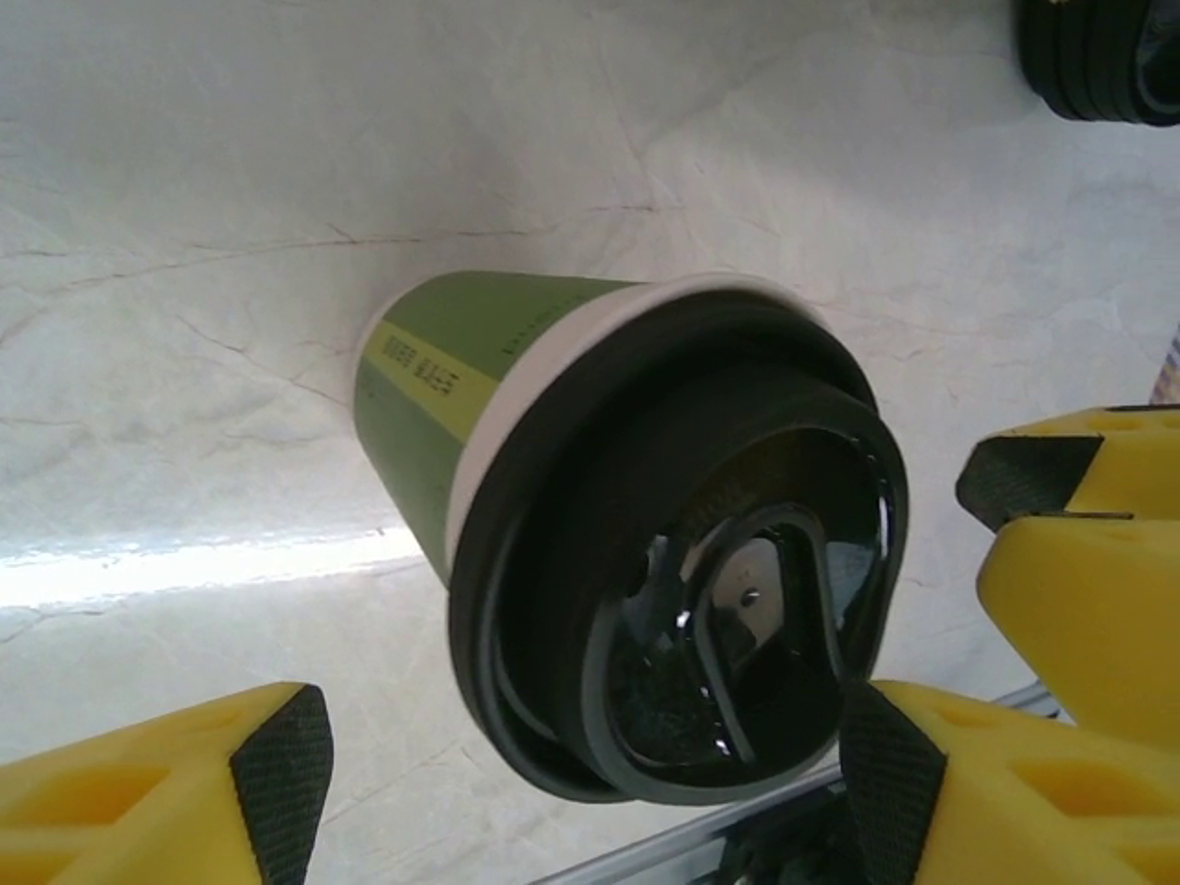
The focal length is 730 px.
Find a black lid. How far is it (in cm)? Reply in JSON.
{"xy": [673, 579], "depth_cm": 10.3}
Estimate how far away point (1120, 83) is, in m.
0.278
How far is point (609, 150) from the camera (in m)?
0.218
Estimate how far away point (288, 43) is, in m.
0.165
